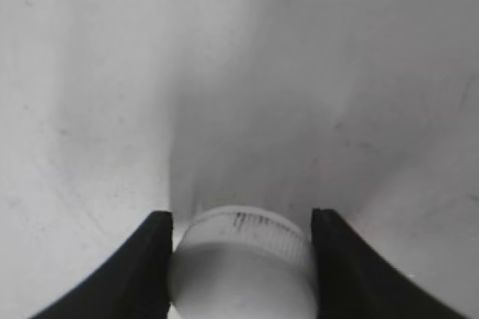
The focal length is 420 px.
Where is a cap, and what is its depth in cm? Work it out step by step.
Position in the image: (243, 293)
Edge pixels: (169, 278), (316, 278)
Span in pixels = 316 - 169 = 147 px
Real span ≈ 3.6 cm
Distance = focal length · real span / span in pixels = 420 · 3.6 / 147 = 10.3 cm
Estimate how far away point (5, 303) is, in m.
0.144
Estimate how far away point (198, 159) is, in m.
0.121
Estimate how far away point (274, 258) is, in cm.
10.0
